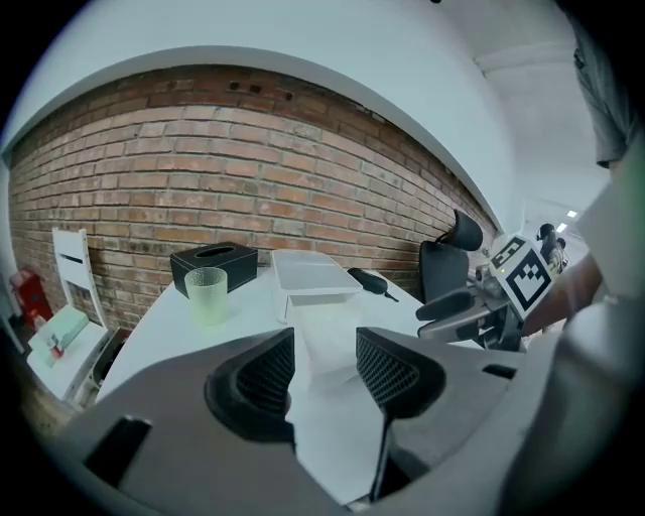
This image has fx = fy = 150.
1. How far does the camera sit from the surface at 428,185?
70.5 centimetres from the camera.
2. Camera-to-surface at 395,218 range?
Roughly 68.5 centimetres from the viewpoint.
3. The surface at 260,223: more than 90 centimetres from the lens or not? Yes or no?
No
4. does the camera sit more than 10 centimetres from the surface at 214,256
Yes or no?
Yes
